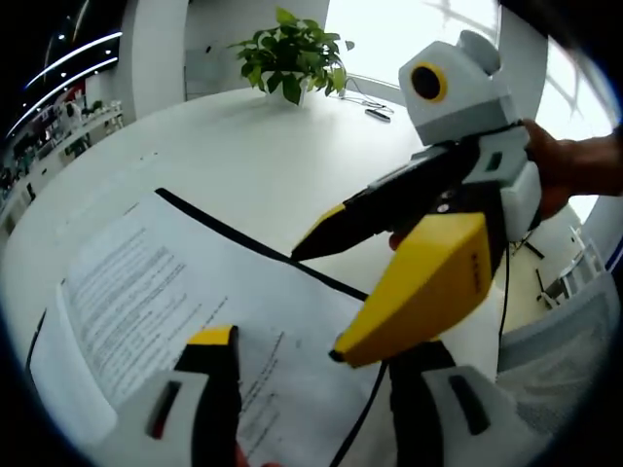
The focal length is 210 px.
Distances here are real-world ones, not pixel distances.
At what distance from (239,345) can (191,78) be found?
142.53 inches

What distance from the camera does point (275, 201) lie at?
22.4 cm

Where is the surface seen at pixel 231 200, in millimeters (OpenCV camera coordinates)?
(-93, -37, 217)

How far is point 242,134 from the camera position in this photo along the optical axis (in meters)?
0.364

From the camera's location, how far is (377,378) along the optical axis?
110mm

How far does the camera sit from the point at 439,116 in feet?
0.315

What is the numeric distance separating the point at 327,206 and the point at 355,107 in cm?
74.4

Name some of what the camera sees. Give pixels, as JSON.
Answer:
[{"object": "printed page", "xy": [137, 273]}, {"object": "potted plant", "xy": [293, 53]}]

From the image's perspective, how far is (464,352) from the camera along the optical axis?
12.1cm

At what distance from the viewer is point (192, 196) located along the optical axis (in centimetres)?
21.5

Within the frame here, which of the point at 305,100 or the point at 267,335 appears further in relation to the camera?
the point at 305,100

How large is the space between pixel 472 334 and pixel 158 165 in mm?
486

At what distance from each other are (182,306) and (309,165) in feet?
0.811

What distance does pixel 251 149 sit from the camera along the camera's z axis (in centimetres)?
31.6

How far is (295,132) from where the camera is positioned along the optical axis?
393 millimetres

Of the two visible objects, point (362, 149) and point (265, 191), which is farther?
point (362, 149)

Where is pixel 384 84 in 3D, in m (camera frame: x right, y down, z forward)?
(0.699, -1.489, 1.552)

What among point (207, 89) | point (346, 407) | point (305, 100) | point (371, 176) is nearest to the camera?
point (346, 407)
